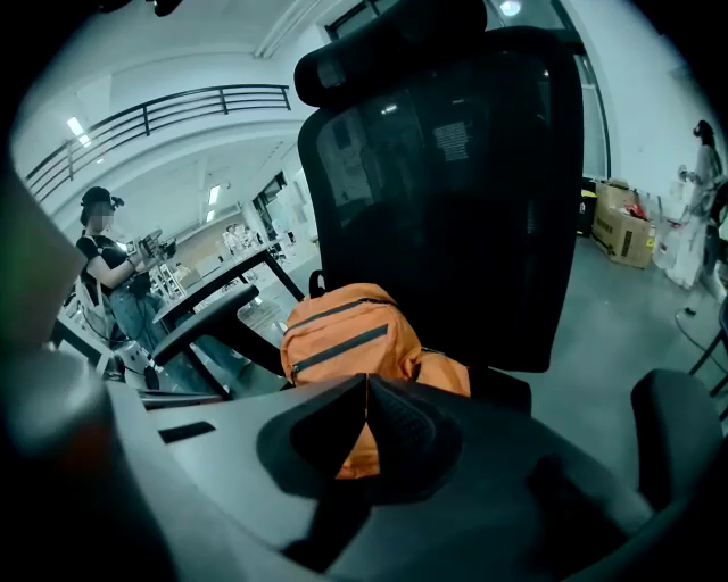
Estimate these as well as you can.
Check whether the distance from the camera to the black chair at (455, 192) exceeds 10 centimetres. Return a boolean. True
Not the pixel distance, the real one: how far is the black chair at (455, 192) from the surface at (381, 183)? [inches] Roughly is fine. 5
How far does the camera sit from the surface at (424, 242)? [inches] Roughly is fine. 10
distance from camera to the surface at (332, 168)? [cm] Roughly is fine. 29
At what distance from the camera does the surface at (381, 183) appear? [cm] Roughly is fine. 25
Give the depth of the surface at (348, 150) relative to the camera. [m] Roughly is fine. 0.26
